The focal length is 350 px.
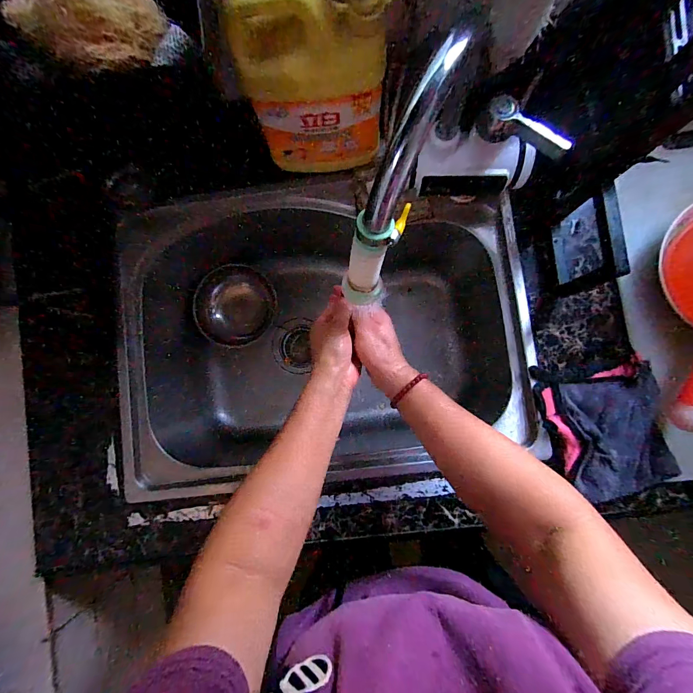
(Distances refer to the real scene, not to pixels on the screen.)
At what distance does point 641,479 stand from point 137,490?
2.155 ft

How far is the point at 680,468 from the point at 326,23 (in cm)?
62.4

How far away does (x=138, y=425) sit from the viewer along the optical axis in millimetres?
498

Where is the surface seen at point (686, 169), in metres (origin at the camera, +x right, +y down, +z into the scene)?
(0.469, -0.245, 0.484)

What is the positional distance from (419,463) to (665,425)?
30.1 centimetres

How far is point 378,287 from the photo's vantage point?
0.349m

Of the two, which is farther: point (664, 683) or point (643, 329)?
point (643, 329)

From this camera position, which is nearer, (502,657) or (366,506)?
(502,657)

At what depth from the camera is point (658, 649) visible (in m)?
0.186

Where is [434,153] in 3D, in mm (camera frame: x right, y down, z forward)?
(101, -221, 400)

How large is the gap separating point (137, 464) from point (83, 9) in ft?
1.576

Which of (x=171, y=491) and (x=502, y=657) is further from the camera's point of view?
(x=171, y=491)

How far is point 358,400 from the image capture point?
49.5 cm

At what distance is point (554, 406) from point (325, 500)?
325mm

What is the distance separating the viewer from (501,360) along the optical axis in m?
0.494

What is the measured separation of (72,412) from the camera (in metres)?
0.499

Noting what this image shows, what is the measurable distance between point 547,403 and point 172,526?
53.6 cm

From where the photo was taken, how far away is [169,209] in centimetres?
53.1

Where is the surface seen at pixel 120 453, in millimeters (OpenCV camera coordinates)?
(-316, 149, 489)

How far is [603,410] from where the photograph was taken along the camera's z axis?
43.9cm

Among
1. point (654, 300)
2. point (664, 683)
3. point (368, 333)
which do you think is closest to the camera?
point (664, 683)

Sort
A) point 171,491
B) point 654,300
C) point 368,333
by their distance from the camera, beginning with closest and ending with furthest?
point 368,333 < point 654,300 < point 171,491

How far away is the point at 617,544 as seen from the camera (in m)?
0.264
